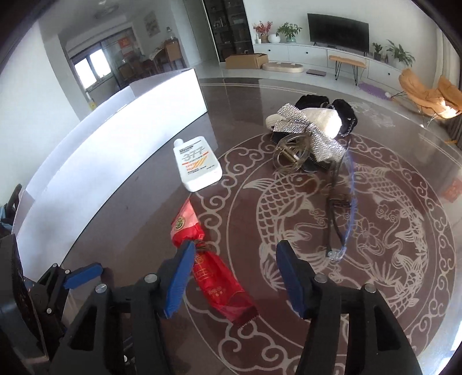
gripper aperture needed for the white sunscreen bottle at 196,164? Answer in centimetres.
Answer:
about 4.9 centimetres
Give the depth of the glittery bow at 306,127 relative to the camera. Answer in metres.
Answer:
about 0.160 metres
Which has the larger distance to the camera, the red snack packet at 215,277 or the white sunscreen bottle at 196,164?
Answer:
the white sunscreen bottle
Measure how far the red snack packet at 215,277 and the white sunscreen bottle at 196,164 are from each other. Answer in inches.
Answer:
about 5.4 inches
